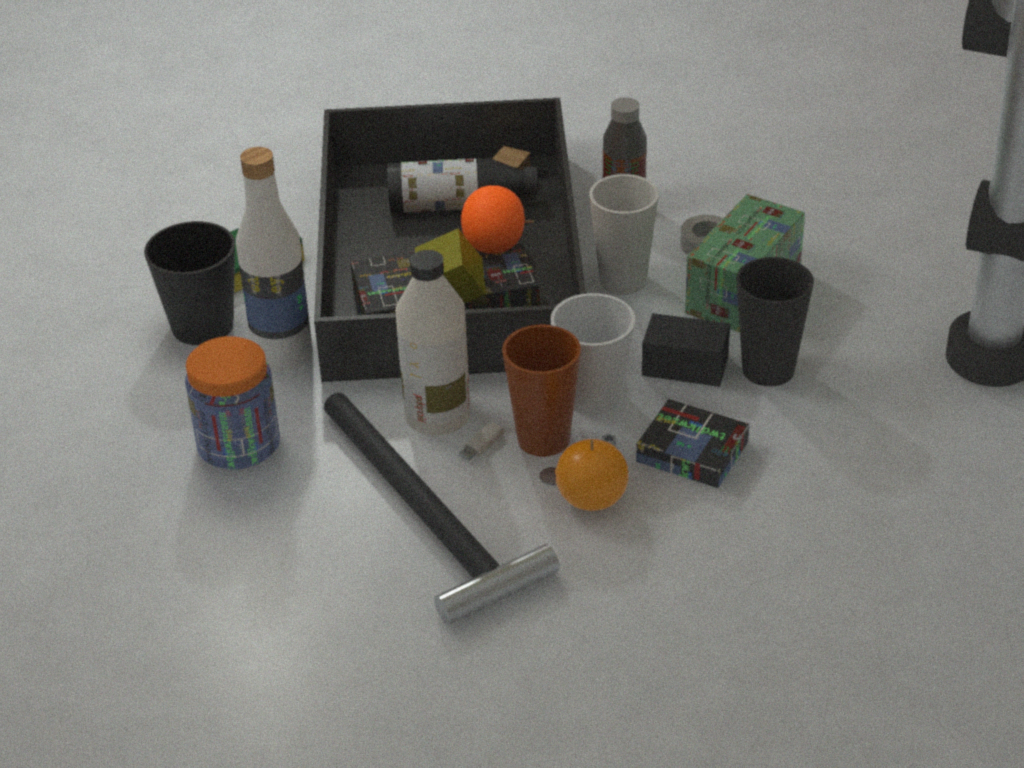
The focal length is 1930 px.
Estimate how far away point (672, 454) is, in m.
1.746
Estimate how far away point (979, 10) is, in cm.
162.8
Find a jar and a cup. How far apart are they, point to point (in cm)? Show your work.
Jar: at (232, 403), depth ~ 172.5 cm
Cup: at (598, 348), depth ~ 176.1 cm
Difference across the image ~ 33.2 cm
Depth difference = 176.1 - 172.5 = 3.6 cm
Straight-line distance = sqrt(difference across the image**2 + depth difference**2) = sqrt(33.2**2 + 3.6**2) = 33.4 cm
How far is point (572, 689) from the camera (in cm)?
156.6
